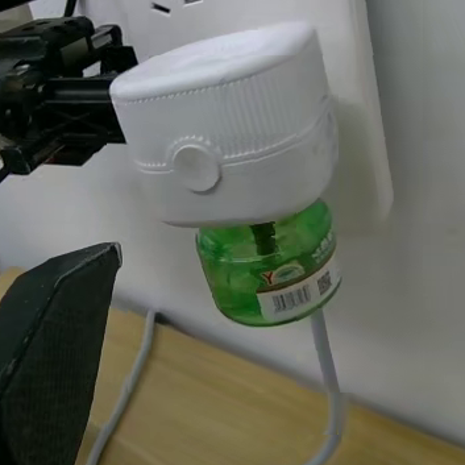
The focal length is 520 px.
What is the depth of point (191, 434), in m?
0.362
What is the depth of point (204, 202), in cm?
14.4
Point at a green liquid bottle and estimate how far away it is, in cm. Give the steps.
Position in the image: (268, 270)
Endpoints: (208, 284), (334, 254)
Apparent size = sqrt((334 - 208)^2 + (284 - 254)^2) = 130 px
Actual size: about 4.3 cm
Depth = focal length * actual size / apparent size = 520 * 4.3 / 130 = 17.2 cm
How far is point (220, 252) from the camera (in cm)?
16.4
